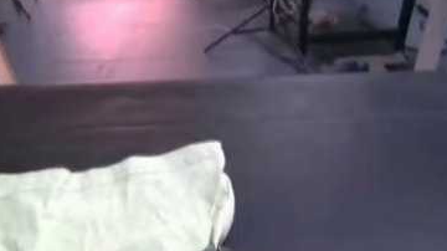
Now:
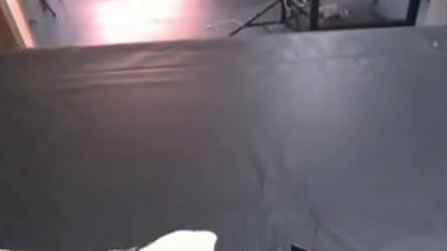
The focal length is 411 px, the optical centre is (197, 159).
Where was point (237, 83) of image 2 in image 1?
[246, 158]
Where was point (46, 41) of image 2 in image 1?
[18, 48]
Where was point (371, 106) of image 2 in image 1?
[444, 205]
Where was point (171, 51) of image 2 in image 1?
[154, 100]
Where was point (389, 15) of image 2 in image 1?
[378, 23]
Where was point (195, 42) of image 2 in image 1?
[185, 87]
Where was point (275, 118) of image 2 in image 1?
[306, 224]
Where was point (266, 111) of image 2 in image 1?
[292, 209]
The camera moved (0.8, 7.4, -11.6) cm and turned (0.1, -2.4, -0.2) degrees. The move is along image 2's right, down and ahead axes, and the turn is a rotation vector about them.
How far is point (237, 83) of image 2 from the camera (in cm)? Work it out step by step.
Match in image 1: (246, 158)
Lens distortion: small
With the camera's turn undone = (246, 158) rotated by (-0.1, 2.4, 0.2) degrees = (264, 159)
Shift in y = 159 - 83 = 76 px
Pixels from centre = 159 - 159 = 0 px
Depth = (focal length * move down - pixels from centre * move ahead) / shift = (411 * 7.4 - 0 * (-11.6)) / 76 = (3041.4 - 0) / 76 = 3041.4 / 76 = 40.0 cm
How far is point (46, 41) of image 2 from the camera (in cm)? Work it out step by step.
Match in image 1: (18, 48)
Lens distortion: small
With the camera's turn undone = (18, 48) rotated by (-0.1, 2.4, 0.2) degrees = (39, 50)
Shift in y = 50 - 41 = 9 px, too small to triangulate
Estimated depth ~ 282.9 cm
